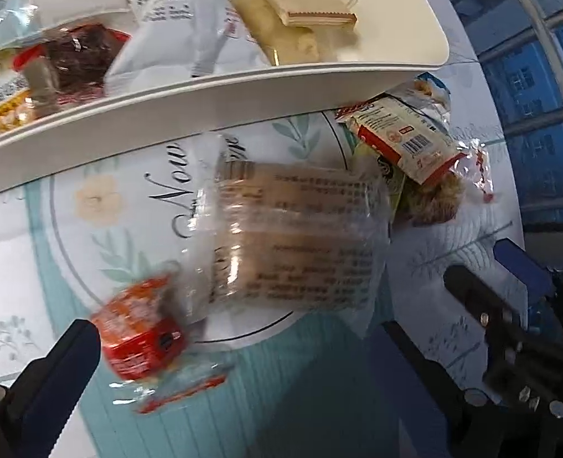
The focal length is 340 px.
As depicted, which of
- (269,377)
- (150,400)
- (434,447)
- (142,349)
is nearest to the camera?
(434,447)

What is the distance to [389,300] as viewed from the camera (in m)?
0.239

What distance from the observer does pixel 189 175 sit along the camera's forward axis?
7.74 inches

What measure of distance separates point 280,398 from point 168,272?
113 millimetres

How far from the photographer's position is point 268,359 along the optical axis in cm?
20.8

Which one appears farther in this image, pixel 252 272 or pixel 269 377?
pixel 269 377

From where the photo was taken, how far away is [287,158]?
21.7cm

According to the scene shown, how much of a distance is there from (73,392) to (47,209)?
134mm

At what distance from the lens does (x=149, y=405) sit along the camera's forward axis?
0.182 meters

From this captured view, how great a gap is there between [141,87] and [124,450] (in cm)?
22.0

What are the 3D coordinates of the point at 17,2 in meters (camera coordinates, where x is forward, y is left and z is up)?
(0.111, 0.136, 0.126)

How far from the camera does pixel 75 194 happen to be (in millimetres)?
174

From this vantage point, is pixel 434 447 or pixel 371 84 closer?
pixel 434 447

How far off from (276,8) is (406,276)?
0.664 ft

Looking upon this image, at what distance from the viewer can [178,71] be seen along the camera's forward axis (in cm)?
14.5

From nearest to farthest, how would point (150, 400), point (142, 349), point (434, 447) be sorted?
point (434, 447)
point (142, 349)
point (150, 400)

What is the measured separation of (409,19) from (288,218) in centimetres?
14.9

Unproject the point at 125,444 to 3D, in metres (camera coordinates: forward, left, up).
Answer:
(0.174, 0.097, -0.143)

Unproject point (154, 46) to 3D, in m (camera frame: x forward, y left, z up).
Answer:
(0.136, 0.057, 0.087)

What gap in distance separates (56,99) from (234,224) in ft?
0.402

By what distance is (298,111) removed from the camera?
20.4cm

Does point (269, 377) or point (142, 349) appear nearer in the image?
point (142, 349)

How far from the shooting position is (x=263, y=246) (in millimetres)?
165
